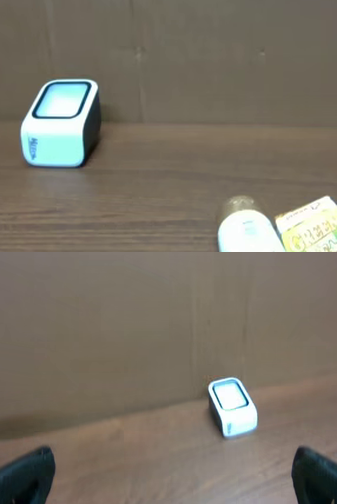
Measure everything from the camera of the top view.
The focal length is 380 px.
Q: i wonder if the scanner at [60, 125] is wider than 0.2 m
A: No
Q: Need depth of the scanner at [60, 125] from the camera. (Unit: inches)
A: 20.2 in
